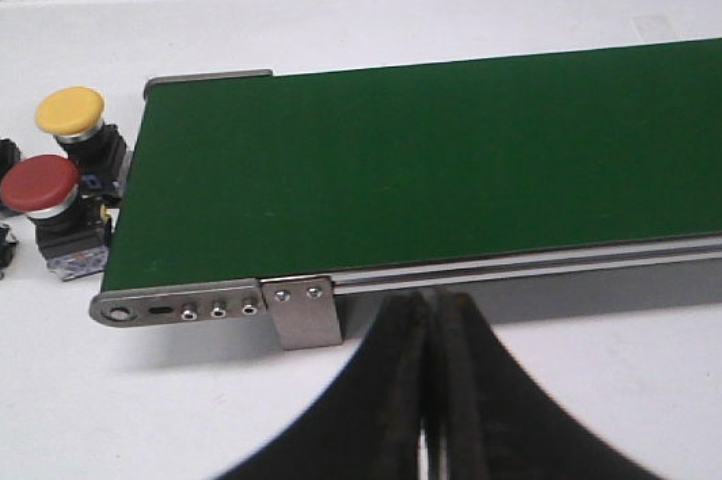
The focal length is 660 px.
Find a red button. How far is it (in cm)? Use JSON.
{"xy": [44, 186], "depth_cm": 35.6}
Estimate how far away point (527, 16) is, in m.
0.570
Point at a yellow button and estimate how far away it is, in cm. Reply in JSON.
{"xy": [71, 115], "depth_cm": 39.0}
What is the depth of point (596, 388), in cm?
36.0
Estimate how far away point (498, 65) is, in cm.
42.4
